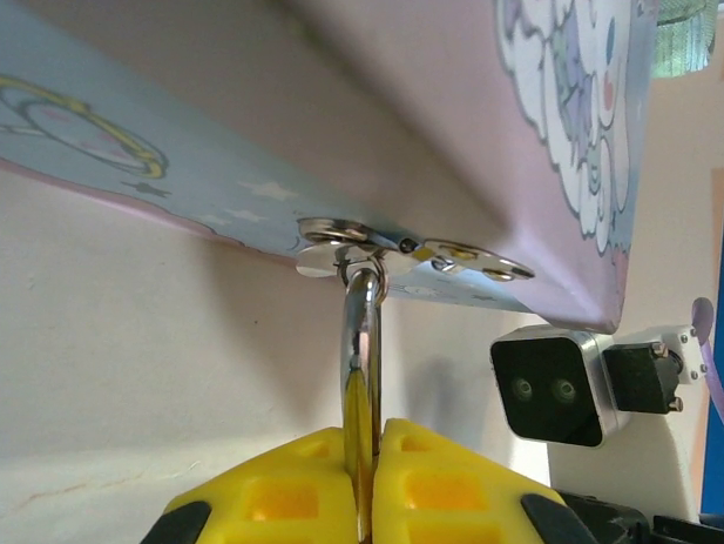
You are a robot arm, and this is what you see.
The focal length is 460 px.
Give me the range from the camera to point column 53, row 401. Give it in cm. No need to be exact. Approximately 8 cm.
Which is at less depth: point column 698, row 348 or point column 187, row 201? Point column 187, row 201.
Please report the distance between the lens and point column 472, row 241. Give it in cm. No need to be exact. Approximately 6 cm.
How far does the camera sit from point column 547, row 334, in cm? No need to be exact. Approximately 17 cm.
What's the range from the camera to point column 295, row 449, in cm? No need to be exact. Approximately 8 cm.
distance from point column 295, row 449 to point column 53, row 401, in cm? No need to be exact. Approximately 4 cm.
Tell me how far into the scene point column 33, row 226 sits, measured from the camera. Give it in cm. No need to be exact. Approximately 7 cm.
